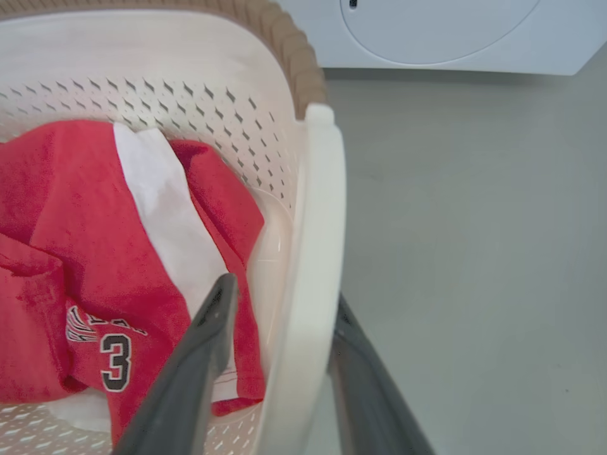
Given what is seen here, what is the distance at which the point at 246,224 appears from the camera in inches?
7.40

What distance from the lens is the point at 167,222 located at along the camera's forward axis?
6.45 inches

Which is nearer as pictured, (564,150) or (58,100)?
(58,100)

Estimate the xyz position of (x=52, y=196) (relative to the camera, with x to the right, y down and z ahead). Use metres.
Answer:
(-0.137, -0.017, 0.153)

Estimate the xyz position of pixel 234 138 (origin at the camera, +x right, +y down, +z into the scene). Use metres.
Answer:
(-0.038, -0.050, 0.170)

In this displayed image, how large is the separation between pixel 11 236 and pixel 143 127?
0.319 feet

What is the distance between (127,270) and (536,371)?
25.9cm

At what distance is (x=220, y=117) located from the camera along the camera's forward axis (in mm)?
160

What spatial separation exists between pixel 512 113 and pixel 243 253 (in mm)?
227

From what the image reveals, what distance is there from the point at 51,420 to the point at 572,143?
1.292 feet

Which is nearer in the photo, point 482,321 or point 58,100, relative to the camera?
point 58,100

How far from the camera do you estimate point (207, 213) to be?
17.9 centimetres

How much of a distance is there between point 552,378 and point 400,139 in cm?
19.0

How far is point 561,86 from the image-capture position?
0.24 m

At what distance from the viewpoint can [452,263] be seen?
0.23 meters

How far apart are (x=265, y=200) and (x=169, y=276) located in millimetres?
75

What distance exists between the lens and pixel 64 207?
6.08 inches

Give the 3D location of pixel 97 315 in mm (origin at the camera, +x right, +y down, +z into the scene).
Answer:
(-114, 49, 158)

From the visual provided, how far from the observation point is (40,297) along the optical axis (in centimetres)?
14.6

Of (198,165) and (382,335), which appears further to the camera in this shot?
(382,335)

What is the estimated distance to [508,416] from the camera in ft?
0.67
